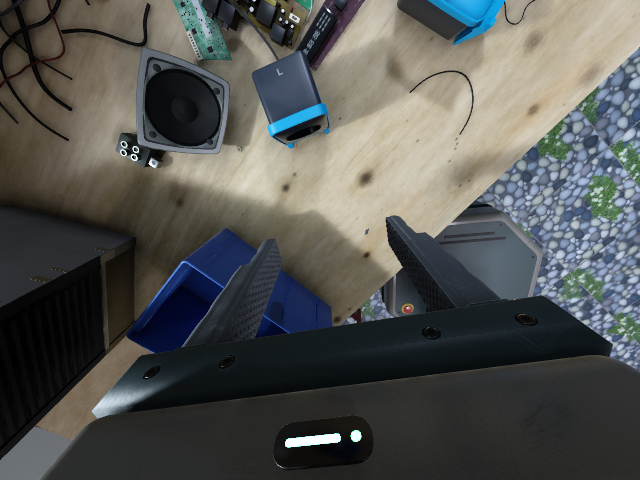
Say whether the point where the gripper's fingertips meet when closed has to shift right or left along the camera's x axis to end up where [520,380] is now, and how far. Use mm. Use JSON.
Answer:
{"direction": "right", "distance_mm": 30}

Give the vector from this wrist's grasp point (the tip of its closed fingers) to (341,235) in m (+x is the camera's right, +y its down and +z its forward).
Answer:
(0.024, -0.008, 0.186)

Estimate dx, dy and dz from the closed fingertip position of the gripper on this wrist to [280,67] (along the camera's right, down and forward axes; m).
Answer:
(-0.048, -0.169, 0.034)

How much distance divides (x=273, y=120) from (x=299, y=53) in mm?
65

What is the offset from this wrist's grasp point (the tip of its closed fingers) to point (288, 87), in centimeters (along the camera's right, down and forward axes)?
(-4.1, -15.2, 3.8)

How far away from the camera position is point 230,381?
0.066 meters

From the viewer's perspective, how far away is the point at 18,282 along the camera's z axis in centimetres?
26.5

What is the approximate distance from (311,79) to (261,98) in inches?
2.10

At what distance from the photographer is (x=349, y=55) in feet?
1.002

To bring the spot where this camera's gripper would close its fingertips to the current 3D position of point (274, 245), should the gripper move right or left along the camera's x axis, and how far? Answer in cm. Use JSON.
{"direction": "left", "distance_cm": 4.7}

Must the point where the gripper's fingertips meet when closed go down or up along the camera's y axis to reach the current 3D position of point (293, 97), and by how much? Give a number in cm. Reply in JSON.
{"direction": "up", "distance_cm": 14.3}

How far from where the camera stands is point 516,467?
0.038 meters

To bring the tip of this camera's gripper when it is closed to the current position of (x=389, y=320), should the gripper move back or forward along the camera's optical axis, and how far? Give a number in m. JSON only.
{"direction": "back", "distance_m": 0.133}

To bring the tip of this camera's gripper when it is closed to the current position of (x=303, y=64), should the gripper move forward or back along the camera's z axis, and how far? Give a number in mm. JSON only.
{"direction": "forward", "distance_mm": 32}

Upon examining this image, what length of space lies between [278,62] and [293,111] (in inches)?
1.79

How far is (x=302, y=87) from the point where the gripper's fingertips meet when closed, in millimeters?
158

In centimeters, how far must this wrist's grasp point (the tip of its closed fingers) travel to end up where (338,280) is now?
22.9

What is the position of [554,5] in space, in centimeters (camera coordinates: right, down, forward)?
(26.7, -26.7, 28.4)

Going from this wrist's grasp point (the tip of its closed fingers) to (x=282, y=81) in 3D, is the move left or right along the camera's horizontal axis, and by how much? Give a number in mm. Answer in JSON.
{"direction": "left", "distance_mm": 47}

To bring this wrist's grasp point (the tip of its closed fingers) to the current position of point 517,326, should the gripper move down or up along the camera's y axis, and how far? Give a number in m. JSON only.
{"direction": "down", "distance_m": 0.021}
